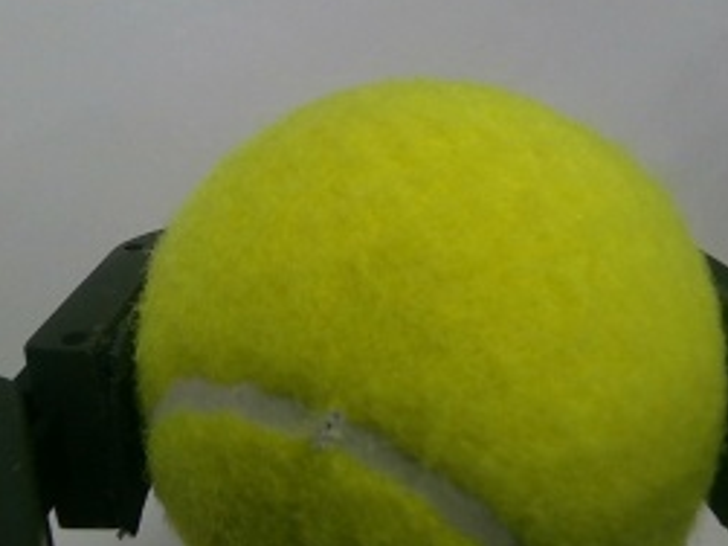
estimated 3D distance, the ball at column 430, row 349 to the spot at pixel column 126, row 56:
21 cm.
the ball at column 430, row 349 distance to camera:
5 cm.
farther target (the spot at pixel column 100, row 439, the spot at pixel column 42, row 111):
The spot at pixel column 42, row 111.
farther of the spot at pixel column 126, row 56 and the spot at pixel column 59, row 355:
The spot at pixel column 126, row 56.
